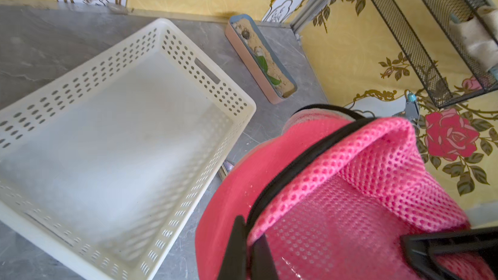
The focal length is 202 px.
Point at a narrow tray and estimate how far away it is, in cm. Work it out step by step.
Pixel: (278, 97)
Opposite edges: (232, 16), (286, 98)
Apparent size = sqrt((286 - 232)^2 + (98 - 16)^2) = 98 px
Physical size ≈ 26.6 cm
Depth = focal length * physical size / apparent size = 202 * 26.6 / 98 = 54.8 cm
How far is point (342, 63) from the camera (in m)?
0.733
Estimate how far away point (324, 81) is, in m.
0.797
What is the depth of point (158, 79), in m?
0.430
